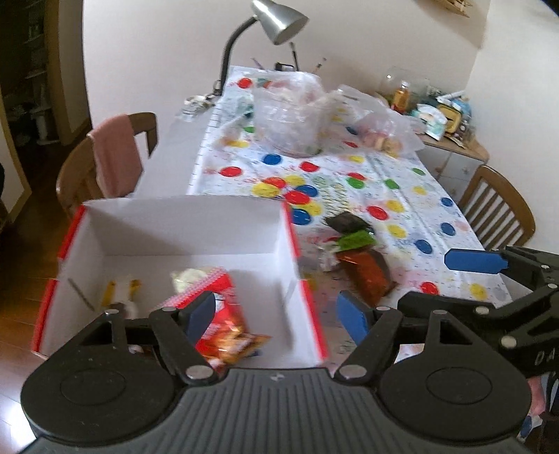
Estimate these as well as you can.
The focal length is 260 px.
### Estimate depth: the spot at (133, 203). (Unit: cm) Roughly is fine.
Roughly 30 centimetres.

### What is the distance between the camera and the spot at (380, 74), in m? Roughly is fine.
I'd say 0.93 metres.

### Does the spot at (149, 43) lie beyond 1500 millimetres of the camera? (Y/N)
N

